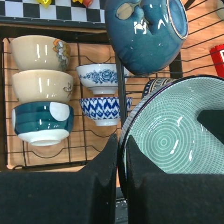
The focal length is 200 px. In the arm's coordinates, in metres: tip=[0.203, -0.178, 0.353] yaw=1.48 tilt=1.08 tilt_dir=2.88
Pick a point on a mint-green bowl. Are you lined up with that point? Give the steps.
Mint-green bowl: at (169, 135)
Spot straight below the gripper: (78, 145)
Offset right in the image ≈ 0.049 m
Offset up in the image ≈ 0.005 m
Image right, in the arm's axes = (cos(yaw), sin(yaw)) = (cos(1.48), sin(1.48)) = (0.091, 0.996)
Image up, in the arm's axes = (-sin(yaw), cos(yaw)) = (-0.996, 0.091)
Move = offset right × image right + offset up × image up = 0.049 × (0.091, 0.996) + 0.005 × (-0.996, 0.091) = (-0.001, 0.049) m
Target = tip + move = (0.203, -0.178) + (-0.001, 0.049) = (0.202, -0.129) m
Length of the move = √((-0.001)² + 0.049²) = 0.049 m
Lined up (within 0.02 m)? 0.049 ≥ 0.02, so no
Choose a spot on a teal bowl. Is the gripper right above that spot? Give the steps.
Teal bowl: at (140, 32)
Spot straight below the gripper: (78, 145)
Offset right in the image ≈ 0.034 m
Offset up in the image ≈ 0.122 m
Image right, in the arm's axes = (cos(yaw), sin(yaw)) = (cos(1.48), sin(1.48)) = (0.091, 0.996)
Image up, in the arm's axes = (-sin(yaw), cos(yaw)) = (-0.996, 0.091)
Move = offset right × image right + offset up × image up = 0.034 × (0.091, 0.996) + 0.122 × (-0.996, 0.091) = (-0.118, 0.045) m
Target = tip + move = (0.203, -0.178) + (-0.118, 0.045) = (0.085, -0.133) m
Length of the move = √((-0.118)² + 0.045²) = 0.126 m
Lined up (within 0.02 m)? 0.126 ≥ 0.02, so no
